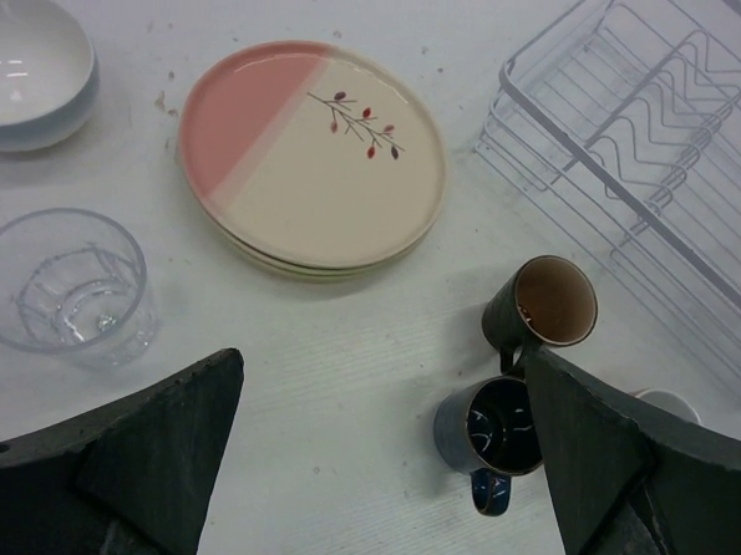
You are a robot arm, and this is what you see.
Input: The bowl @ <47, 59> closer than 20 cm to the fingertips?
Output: No.
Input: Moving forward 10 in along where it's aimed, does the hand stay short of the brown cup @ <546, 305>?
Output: No.
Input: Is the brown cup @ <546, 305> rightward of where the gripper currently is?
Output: Yes.
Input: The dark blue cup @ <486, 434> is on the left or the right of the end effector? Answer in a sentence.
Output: The lateral correction needed for the dark blue cup @ <486, 434> is to the right.
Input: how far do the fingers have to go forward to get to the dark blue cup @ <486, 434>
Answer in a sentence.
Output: The along-axis distance from the fingertips to the dark blue cup @ <486, 434> works out to 84 mm.
